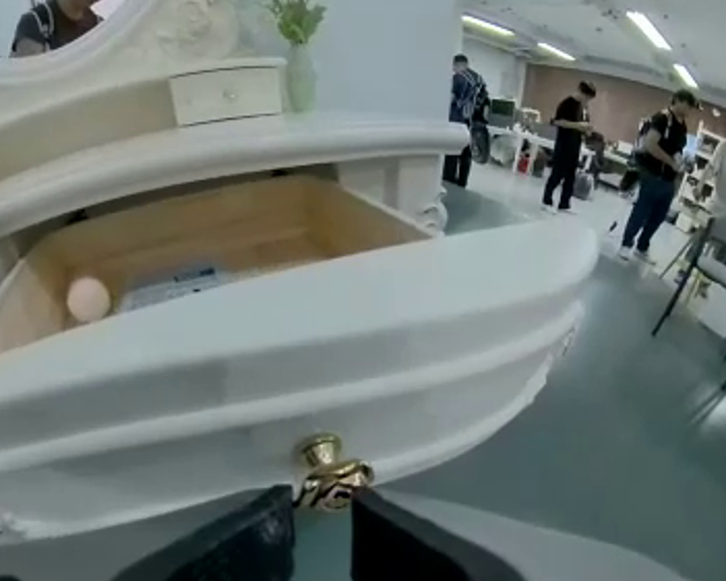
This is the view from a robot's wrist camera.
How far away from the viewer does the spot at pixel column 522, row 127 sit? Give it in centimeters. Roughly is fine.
549 cm
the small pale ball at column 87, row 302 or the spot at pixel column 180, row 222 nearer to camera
The small pale ball at column 87, row 302
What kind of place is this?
A large indoor workspace
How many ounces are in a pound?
There are 16 ounces in a pound.
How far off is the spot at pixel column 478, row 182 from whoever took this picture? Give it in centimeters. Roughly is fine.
396 cm
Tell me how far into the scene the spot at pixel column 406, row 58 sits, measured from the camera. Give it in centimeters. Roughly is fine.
70 cm
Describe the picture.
A gripper is at the knob of an open white drawer holding a pale round object, with several people standing in the room behind.
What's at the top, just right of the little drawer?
A pale green vase with leafy greenery
